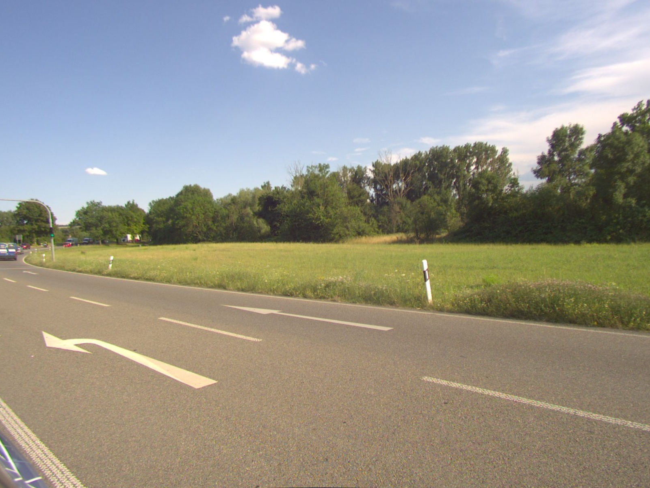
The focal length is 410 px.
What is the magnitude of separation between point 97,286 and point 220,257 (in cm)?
1231

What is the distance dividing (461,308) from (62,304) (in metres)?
10.4

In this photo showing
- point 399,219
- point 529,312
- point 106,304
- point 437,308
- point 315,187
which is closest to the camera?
point 529,312

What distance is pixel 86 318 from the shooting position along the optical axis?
8.51 meters

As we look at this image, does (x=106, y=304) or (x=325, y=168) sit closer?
(x=106, y=304)

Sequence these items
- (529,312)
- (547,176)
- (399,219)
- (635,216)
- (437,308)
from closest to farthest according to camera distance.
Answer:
(529,312), (437,308), (635,216), (547,176), (399,219)

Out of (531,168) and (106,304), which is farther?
(531,168)

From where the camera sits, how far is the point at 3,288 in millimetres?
16023

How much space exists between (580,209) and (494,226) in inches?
319

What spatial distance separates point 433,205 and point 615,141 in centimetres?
1828

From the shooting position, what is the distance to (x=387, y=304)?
31.4 feet

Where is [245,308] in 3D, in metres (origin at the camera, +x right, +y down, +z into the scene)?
(-1.84, 1.46, 9.38)

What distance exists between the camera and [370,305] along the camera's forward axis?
971 cm

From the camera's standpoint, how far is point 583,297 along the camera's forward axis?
7.24 meters

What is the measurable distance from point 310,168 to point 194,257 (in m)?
41.8

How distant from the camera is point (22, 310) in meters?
10.1

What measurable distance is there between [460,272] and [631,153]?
1164 inches

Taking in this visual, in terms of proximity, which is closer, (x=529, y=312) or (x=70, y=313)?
(x=529, y=312)

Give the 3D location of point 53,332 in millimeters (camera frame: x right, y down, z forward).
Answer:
(-4831, 1536, 7188)

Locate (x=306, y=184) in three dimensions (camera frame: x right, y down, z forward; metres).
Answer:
(-3.54, -10.83, 76.59)

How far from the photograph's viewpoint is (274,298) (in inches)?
442

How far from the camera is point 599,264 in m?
15.5

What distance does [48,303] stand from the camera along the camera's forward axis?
444 inches
